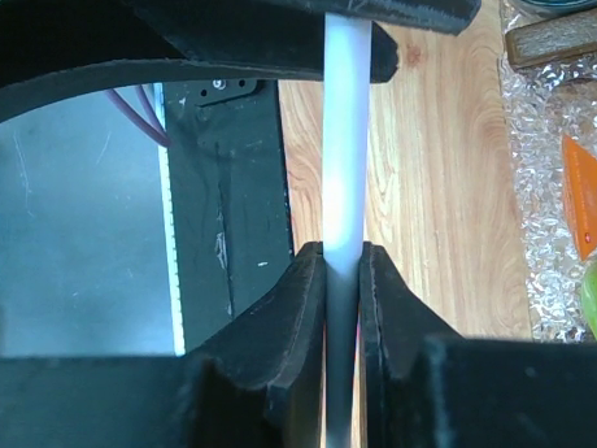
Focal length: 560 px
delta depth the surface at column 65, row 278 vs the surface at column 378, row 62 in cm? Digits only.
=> 43.6
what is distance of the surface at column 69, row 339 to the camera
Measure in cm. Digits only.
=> 58.3
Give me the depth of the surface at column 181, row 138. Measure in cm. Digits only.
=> 49.4
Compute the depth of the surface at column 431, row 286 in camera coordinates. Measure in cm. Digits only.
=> 38.6
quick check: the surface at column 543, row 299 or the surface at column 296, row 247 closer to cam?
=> surface at column 543, row 299
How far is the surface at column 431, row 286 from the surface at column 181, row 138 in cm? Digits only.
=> 25.3
